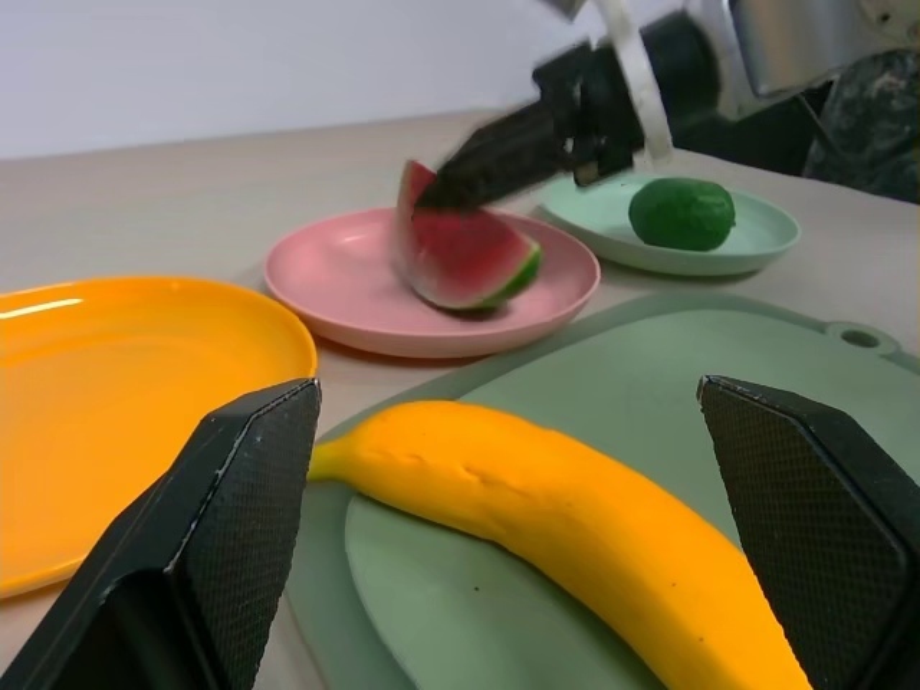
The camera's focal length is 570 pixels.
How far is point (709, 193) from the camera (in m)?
0.389
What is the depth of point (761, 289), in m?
0.376
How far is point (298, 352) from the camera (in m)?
0.251
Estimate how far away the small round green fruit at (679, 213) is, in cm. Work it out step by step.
Physical size ≈ 7.2 cm
Edges: (628, 209), (734, 218)
Size in pixels = sqrt((734 - 628)^2 + (218 - 209)^2) = 106 px
Distance = focal length * physical size / size in pixels = 570 * 7.2 / 106 = 38.7 cm
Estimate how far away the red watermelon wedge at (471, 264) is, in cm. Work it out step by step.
Physical size ≈ 8.2 cm
Edges: (395, 214), (516, 294)
Size in pixels = sqrt((516 - 395)^2 + (294 - 214)^2) = 145 px
Distance = focal length * physical size / size in pixels = 570 * 8.2 / 145 = 32.2 cm
